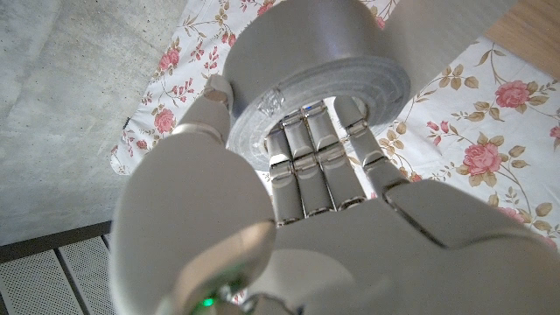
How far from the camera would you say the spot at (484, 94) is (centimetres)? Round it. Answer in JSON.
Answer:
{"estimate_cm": 37}
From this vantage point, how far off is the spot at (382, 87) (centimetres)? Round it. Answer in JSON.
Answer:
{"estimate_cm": 11}
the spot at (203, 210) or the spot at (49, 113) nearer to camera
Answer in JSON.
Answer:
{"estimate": "spot at (203, 210)"}
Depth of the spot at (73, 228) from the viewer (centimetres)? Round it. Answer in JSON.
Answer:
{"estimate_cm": 104}
